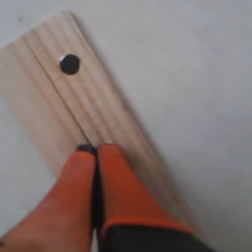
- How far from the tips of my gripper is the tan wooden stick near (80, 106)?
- 24 mm
